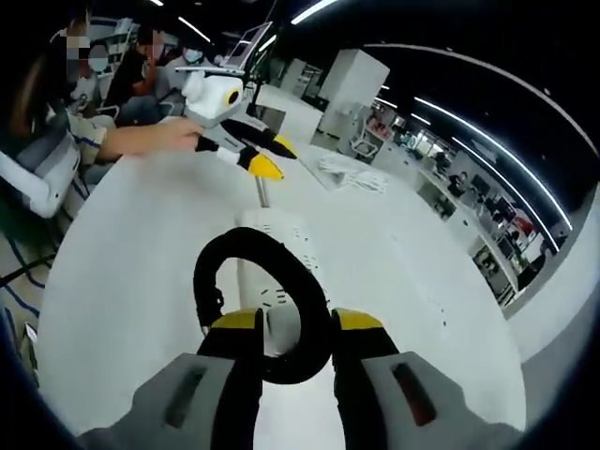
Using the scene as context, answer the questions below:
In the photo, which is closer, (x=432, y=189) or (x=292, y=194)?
(x=292, y=194)

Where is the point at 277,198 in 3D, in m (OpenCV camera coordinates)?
(-0.038, -0.045, 0.351)

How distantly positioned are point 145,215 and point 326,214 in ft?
1.01

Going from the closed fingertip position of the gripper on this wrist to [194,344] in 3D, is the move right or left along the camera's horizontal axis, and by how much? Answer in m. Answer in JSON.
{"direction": "left", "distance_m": 0.104}

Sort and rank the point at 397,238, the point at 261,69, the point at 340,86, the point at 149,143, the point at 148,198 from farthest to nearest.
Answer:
1. the point at 340,86
2. the point at 261,69
3. the point at 397,238
4. the point at 149,143
5. the point at 148,198

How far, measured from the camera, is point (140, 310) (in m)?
0.13

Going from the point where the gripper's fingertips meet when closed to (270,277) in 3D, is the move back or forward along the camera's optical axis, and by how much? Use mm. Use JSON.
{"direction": "forward", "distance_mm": 65}

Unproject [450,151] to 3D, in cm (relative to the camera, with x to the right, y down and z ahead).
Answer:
(380.3, -180.1, 360.7)

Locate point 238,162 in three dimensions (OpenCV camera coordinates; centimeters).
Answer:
(-8.3, -8.4, 25.7)

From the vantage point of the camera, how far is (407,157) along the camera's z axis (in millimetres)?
2481

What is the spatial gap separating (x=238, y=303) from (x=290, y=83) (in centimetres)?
546.2

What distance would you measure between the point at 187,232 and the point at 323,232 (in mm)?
211

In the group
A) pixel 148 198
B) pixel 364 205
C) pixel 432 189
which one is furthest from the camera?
pixel 432 189

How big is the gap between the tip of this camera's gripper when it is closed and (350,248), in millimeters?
209

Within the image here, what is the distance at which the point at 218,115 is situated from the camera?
0.23 metres

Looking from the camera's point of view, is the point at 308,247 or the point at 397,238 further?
the point at 397,238

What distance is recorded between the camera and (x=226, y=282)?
197 millimetres

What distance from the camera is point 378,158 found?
8.375 feet

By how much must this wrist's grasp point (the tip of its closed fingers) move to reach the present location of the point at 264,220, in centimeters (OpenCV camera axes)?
(-5.4, -5.9, 12.4)

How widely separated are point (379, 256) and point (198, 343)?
317 millimetres

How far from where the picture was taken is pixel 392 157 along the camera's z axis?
2348 mm

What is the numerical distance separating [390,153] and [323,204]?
98.41 inches

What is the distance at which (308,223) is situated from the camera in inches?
13.00

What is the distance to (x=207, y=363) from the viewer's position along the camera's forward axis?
0.179ft

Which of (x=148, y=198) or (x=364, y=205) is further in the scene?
(x=364, y=205)

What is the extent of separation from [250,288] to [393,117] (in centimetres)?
523.9

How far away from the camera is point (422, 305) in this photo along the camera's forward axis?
11.14 inches
